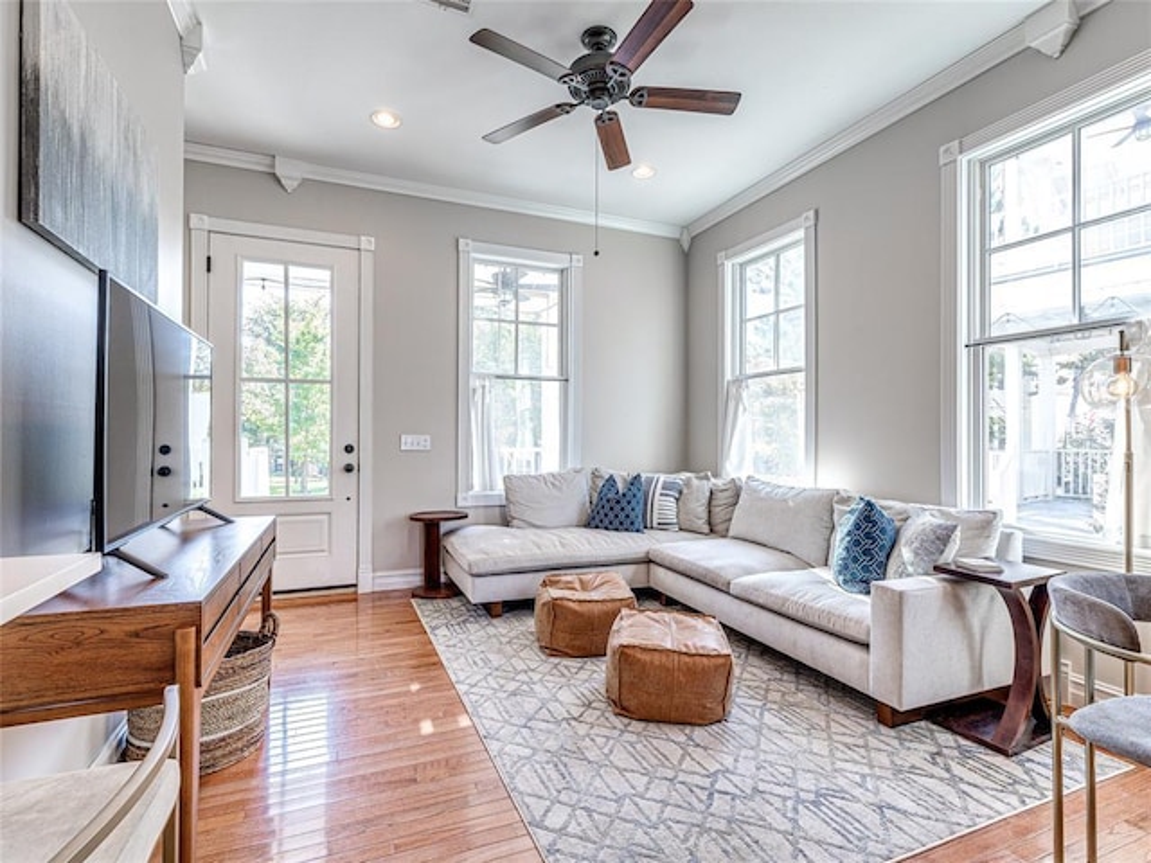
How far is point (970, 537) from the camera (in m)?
2.514
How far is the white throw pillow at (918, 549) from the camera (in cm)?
246.3
